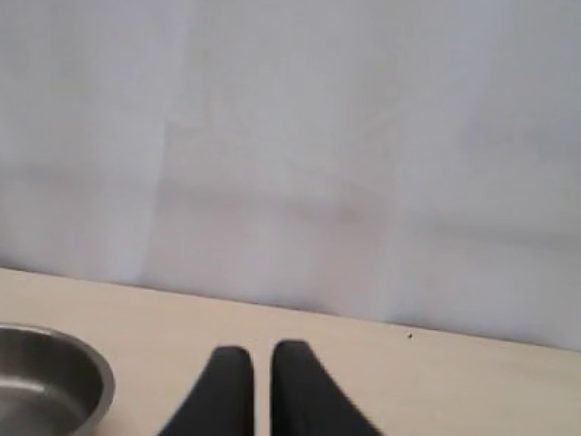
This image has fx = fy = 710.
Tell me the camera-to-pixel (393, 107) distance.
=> 26.2 inches.
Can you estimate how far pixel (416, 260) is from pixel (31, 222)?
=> 15.7 inches.
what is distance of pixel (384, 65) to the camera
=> 25.6 inches.
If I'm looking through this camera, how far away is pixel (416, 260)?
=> 28.4 inches.
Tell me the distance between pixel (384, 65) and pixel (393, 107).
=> 1.5 inches.
